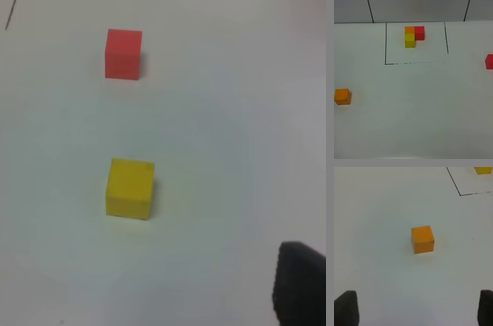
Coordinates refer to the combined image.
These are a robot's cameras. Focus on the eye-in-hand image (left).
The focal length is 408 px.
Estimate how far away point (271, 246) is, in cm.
36.6
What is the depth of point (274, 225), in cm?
37.7
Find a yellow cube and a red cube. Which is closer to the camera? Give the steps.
Yellow cube: at (130, 188), depth ≈ 36.1 cm
Red cube: at (124, 53), depth ≈ 46.6 cm
Depths: 36.1 < 46.6
Answer: yellow cube
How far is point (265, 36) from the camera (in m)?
0.533
